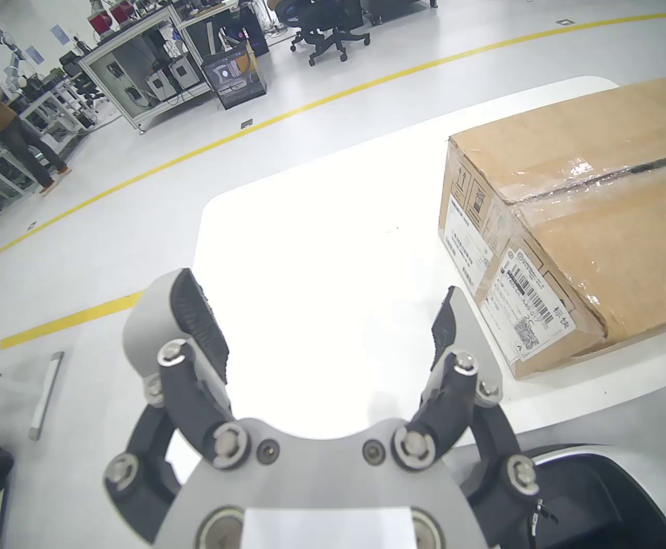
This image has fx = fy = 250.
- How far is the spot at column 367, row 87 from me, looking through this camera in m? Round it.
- 1.8 m
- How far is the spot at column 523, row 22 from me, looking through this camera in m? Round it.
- 1.9 m
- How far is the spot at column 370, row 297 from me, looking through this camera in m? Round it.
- 0.3 m
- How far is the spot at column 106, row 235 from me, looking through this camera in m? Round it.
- 1.5 m
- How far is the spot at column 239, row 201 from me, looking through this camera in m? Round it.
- 0.5 m
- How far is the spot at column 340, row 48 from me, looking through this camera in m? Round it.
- 2.1 m
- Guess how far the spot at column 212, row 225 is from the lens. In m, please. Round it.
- 0.5 m
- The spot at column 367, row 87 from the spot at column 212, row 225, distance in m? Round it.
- 1.9 m
